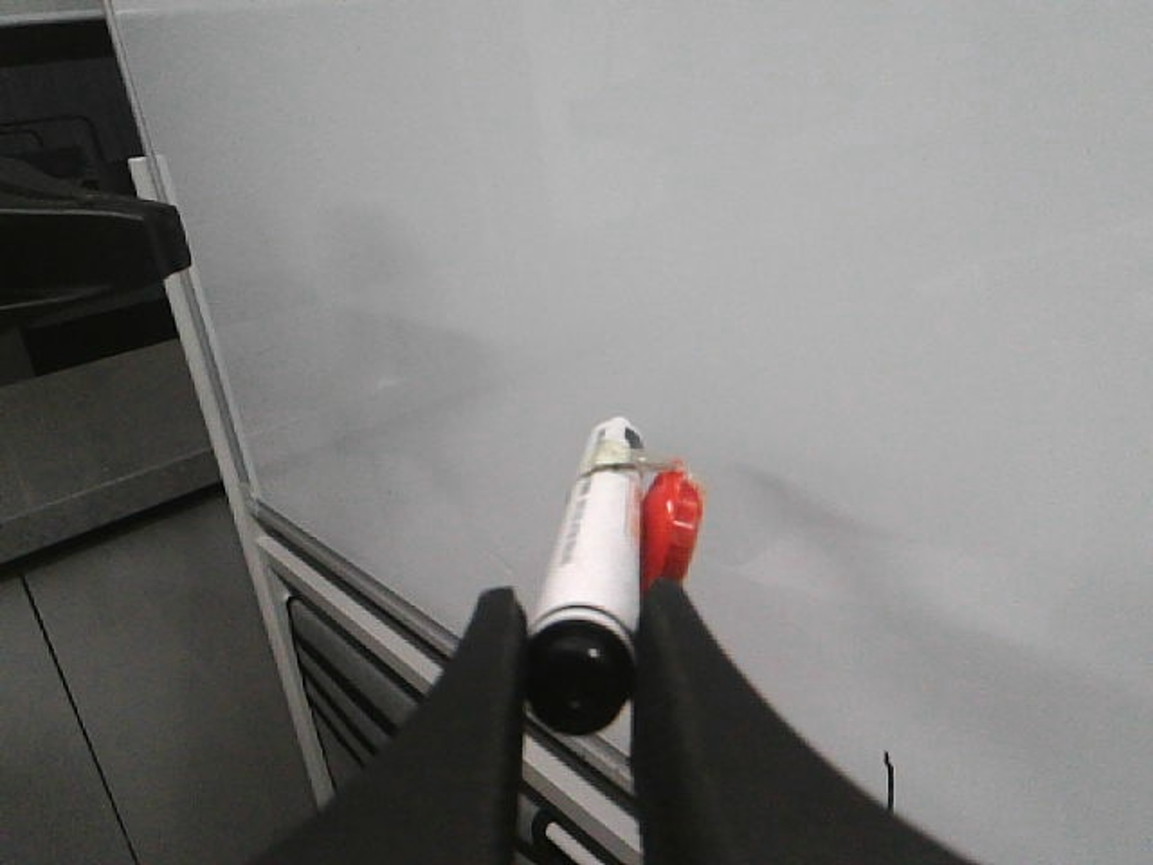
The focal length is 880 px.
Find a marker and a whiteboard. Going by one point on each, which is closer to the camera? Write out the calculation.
Marker: at (582, 626), depth ~ 10.1 cm
Whiteboard: at (835, 242), depth ~ 25.8 cm
Depths: 10.1 < 25.8
Closer to the camera: marker
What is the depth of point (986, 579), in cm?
25.5
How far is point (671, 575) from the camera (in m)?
0.14
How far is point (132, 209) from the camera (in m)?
0.27
